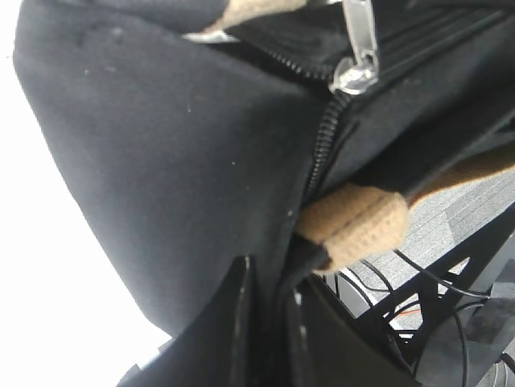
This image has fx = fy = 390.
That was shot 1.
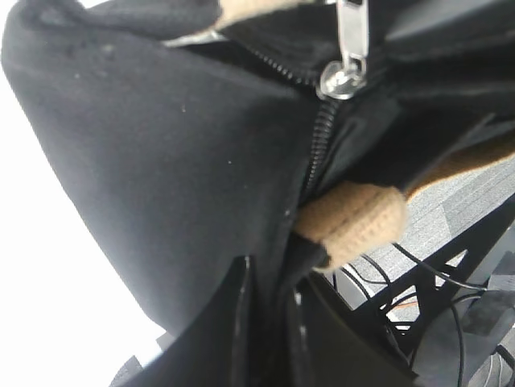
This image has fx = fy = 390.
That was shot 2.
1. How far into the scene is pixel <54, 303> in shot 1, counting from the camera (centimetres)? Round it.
Roughly 28 centimetres
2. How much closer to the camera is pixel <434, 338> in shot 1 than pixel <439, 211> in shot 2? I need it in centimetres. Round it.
95 centimetres
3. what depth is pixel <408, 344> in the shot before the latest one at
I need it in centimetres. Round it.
Roughly 50 centimetres
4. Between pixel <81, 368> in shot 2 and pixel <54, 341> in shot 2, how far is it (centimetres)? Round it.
Roughly 3 centimetres
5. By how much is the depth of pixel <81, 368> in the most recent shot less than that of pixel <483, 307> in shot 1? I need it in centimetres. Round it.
17 centimetres
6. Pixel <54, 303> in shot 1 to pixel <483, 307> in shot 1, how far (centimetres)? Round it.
Roughly 46 centimetres
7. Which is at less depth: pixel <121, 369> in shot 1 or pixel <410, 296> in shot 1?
Pixel <121, 369> in shot 1
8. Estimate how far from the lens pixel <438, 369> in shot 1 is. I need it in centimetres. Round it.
Roughly 49 centimetres
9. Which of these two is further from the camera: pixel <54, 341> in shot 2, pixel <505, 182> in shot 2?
Pixel <505, 182> in shot 2
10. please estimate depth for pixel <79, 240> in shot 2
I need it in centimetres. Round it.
Roughly 28 centimetres
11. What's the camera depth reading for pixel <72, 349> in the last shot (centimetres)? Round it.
Roughly 29 centimetres
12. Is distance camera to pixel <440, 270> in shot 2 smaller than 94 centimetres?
Yes
